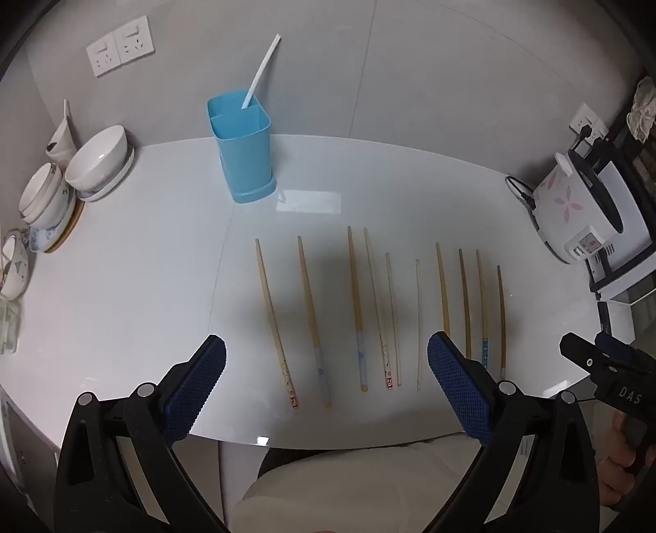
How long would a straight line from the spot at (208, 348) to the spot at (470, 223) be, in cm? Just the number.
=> 46.1
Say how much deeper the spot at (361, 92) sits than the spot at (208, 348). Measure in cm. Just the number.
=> 27.7
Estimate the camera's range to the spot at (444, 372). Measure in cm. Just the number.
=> 8.8
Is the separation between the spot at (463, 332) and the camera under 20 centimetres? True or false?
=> false
